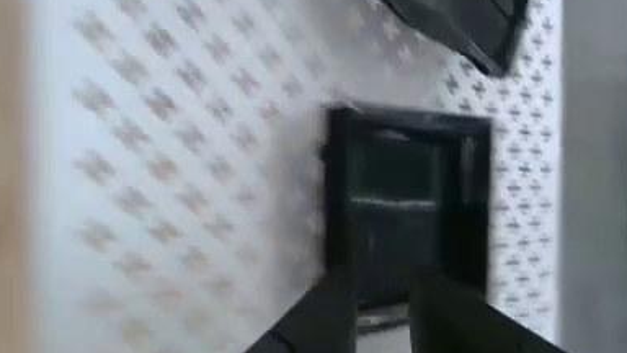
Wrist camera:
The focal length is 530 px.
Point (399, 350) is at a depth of 184 mm.
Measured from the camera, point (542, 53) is 236 mm away.
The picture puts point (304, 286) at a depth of 162 mm.
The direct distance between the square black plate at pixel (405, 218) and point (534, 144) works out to 99 mm.
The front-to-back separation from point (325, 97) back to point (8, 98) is 70 mm.
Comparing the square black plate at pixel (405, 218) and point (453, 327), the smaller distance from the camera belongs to point (453, 327).
